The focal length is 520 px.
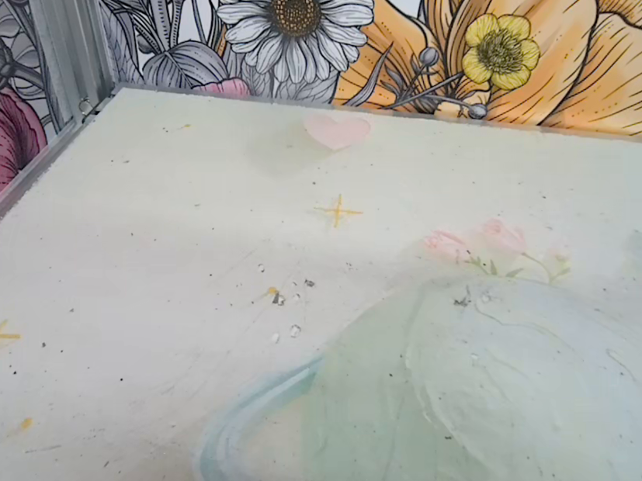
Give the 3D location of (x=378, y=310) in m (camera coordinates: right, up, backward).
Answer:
(0.029, -0.033, -0.273)

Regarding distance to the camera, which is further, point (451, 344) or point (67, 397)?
point (451, 344)

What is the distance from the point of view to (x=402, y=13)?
1.366 ft

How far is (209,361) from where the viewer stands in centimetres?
24.7

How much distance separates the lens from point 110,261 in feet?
0.955

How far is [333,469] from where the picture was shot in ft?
0.699

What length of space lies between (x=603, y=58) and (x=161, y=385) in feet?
1.289

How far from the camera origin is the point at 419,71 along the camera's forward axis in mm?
442

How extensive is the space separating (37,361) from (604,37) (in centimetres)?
43.2

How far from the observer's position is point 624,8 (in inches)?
15.29

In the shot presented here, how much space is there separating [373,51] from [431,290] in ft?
0.762

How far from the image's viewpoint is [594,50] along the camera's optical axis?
0.408 m

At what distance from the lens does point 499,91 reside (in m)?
0.441

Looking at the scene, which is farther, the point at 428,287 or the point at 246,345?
the point at 428,287

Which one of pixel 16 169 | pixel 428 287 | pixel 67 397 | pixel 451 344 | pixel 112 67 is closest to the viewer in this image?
pixel 67 397

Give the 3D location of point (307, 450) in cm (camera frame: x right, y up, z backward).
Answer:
(-0.6, -8.0, -21.8)

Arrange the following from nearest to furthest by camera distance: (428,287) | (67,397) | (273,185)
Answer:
1. (67,397)
2. (428,287)
3. (273,185)

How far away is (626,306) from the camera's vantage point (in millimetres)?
282

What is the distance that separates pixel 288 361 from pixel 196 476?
0.205 feet

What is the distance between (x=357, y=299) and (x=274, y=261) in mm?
52

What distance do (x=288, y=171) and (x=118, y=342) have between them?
0.161m

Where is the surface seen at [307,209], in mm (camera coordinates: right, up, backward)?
(-9, 19, -332)

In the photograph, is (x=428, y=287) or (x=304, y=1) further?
(x=304, y=1)
